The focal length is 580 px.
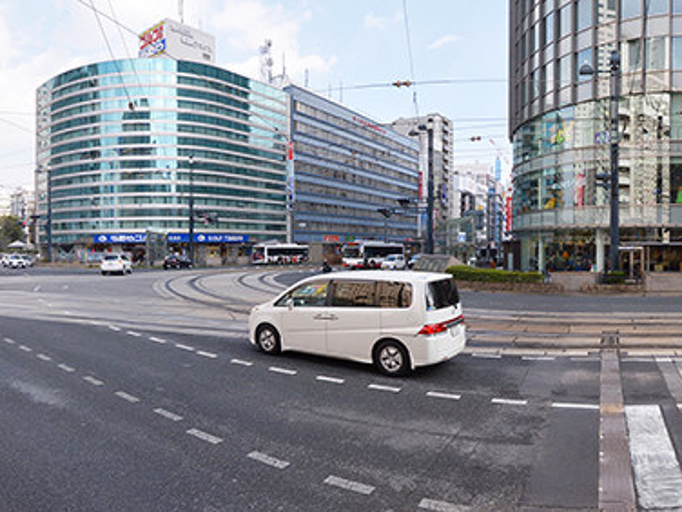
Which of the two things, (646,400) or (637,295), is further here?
(637,295)

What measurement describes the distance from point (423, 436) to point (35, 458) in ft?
13.2

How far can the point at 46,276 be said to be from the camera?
3719 centimetres

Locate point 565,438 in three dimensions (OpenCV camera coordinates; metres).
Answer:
(2.31, 1.97, 6.86)

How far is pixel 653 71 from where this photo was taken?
3749 centimetres

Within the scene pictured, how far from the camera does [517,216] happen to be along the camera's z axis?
44.7 metres

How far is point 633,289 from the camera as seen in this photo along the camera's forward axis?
2756 centimetres

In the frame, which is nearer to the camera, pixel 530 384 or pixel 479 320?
pixel 530 384

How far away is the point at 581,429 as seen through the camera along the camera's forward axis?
7220 millimetres

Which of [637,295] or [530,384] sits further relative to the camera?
[637,295]

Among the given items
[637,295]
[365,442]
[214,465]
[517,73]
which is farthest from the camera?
[517,73]

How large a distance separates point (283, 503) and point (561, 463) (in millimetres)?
2870

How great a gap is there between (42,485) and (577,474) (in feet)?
15.5

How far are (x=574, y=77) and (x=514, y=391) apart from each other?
3472 cm

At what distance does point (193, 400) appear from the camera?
7373mm

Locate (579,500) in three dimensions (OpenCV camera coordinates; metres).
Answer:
(1.86, 1.99, 5.21)

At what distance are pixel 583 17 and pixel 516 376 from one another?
3510cm

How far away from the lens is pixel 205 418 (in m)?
6.65

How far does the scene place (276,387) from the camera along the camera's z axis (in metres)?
8.28

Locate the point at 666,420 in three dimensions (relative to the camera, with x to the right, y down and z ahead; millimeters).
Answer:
(3694, 1937, 7750)

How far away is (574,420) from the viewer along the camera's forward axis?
7587 mm

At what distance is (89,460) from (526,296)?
22314 mm

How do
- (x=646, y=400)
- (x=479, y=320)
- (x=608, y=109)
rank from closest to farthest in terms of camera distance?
1. (x=646, y=400)
2. (x=479, y=320)
3. (x=608, y=109)
